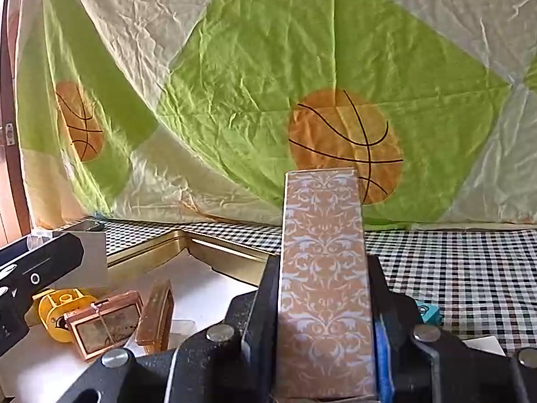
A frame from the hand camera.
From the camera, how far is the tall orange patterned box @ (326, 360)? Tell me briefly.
The tall orange patterned box @ (326, 360) lies at roughly 77 millimetres from the camera.

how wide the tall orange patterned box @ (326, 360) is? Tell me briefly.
In reality, the tall orange patterned box @ (326, 360) is 24 millimetres wide.

